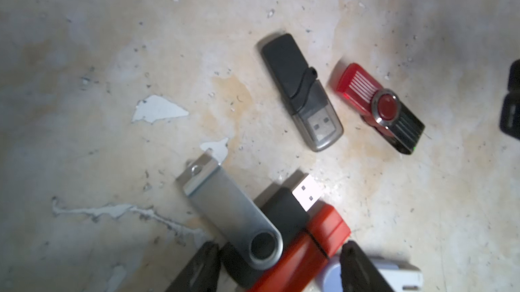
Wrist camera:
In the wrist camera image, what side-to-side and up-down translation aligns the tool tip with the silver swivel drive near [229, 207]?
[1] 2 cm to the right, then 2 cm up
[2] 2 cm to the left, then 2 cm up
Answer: 2
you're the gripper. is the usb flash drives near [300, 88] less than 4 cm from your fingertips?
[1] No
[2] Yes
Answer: 1
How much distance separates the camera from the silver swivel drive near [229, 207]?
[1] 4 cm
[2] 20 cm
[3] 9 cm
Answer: 3
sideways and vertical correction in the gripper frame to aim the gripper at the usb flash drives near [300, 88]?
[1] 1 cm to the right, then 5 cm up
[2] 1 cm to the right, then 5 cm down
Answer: 1
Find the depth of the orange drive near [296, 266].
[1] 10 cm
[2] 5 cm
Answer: 1
